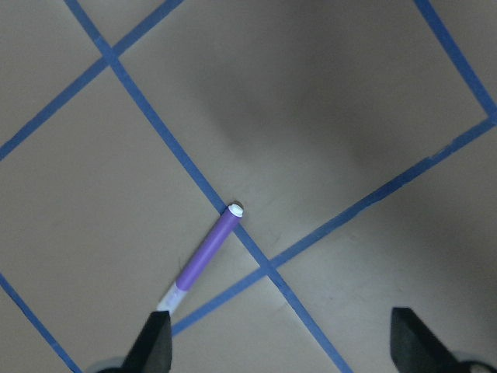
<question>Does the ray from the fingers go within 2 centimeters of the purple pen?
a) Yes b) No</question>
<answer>b) No</answer>
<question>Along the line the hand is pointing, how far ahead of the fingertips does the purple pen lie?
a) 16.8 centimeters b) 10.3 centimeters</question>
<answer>a) 16.8 centimeters</answer>
